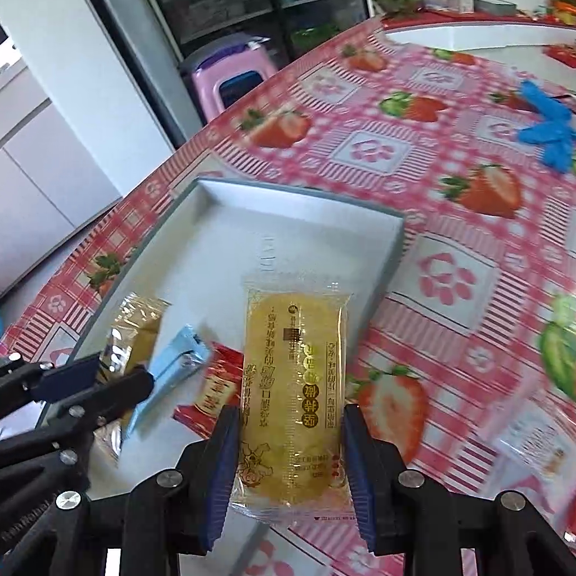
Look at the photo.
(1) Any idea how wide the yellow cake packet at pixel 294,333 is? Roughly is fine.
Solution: Roughly 0.04 metres
